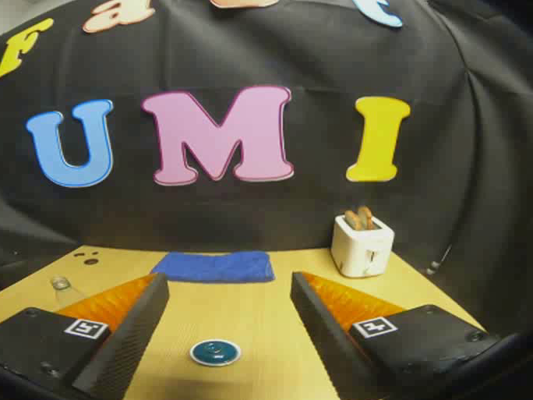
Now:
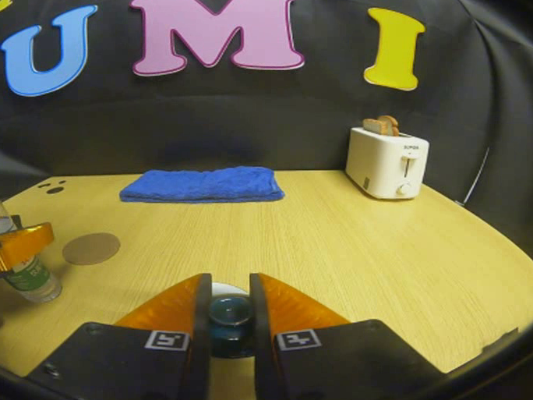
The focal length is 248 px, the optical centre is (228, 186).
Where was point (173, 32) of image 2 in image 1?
[183, 144]
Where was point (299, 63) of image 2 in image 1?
[289, 173]
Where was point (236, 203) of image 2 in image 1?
[238, 284]
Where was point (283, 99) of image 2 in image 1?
[277, 197]
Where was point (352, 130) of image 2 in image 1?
[336, 219]
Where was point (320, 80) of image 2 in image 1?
[308, 182]
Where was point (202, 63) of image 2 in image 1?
[210, 176]
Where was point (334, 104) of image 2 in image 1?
[320, 198]
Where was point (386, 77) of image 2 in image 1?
[367, 172]
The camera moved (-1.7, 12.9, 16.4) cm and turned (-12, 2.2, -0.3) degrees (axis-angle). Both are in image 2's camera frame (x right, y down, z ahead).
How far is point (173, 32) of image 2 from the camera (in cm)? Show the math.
In image 1: (183, 144)
Lens distortion: too large to triangulate
Estimated depth: about 47.4 cm
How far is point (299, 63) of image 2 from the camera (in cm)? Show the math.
In image 1: (289, 173)
Lens distortion: too large to triangulate
Estimated depth: about 51.0 cm
